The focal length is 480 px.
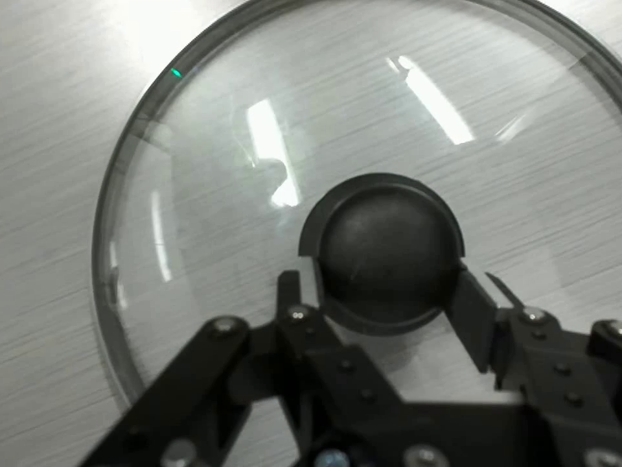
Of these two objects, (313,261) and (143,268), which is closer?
(313,261)

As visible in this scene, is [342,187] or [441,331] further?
[441,331]

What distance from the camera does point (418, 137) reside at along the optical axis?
0.689 ft

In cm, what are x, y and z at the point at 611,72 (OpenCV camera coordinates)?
(12.6, -6.7, 20.4)

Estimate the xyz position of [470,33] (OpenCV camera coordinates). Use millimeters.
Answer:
(69, -87, 210)

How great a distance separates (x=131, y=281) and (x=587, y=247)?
0.203 m

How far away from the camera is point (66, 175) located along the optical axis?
0.224 metres

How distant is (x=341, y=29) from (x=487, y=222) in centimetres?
10.7

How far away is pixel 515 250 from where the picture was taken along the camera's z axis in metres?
0.209

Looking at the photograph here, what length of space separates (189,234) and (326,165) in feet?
0.231

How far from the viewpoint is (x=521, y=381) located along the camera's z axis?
105 mm

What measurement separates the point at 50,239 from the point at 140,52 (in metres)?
0.099

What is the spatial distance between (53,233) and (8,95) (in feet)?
0.236

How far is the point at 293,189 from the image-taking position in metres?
0.215

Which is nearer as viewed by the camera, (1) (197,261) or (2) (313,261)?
(2) (313,261)

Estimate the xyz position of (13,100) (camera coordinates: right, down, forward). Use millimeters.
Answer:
(-145, -65, 228)

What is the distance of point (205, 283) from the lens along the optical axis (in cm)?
21.8

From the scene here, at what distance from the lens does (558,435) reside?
7.8cm

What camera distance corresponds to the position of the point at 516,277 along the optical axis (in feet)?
0.684

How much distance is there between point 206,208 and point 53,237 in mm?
77

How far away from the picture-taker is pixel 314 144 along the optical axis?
212mm
